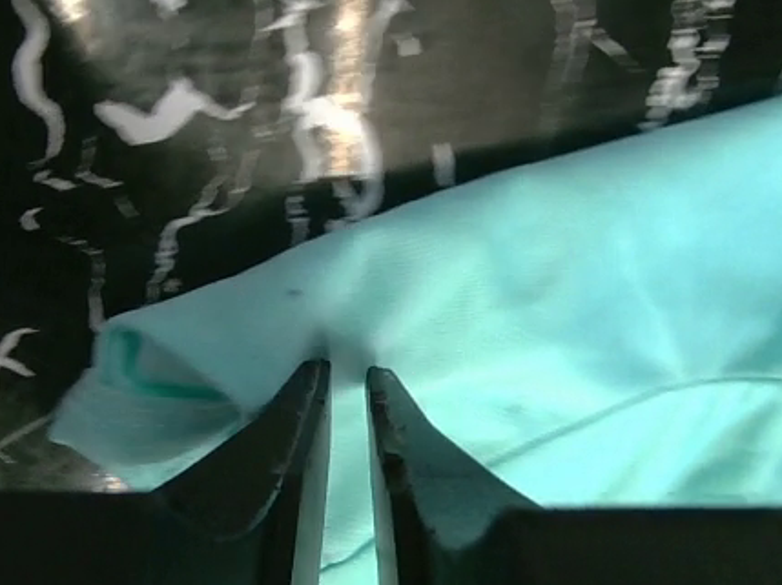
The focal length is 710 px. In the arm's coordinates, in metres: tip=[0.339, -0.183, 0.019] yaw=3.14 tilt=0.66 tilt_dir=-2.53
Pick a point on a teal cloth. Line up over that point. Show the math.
Teal cloth: at (684, 314)
Where the gripper would land: (342, 382)
Gap right in the picture ≈ 0.119 m
Gap up in the picture ≈ -0.018 m (measured in the arm's xy plane; from this camera angle, the point appears above the landing spot)
Picture right, in the arm's axes = (cos(yaw), sin(yaw)) = (cos(3.14), sin(3.14)) = (-1.000, 0.002)
Picture up, in the arm's axes = (-sin(yaw), cos(yaw)) = (-0.002, -1.000)
Move = gap right × picture right + gap up × picture up = 0.119 × (-1.000, 0.002) + (-0.018) × (-0.002, -1.000) = (-0.119, 0.018) m
Target = tip + move = (0.339, -0.183) + (-0.119, 0.018) = (0.220, -0.165) m
Length of the move = √((-0.119)² + 0.018²) = 0.120 m
Already lined up (within 0.02 m)? 0.120 ≥ 0.02, so no
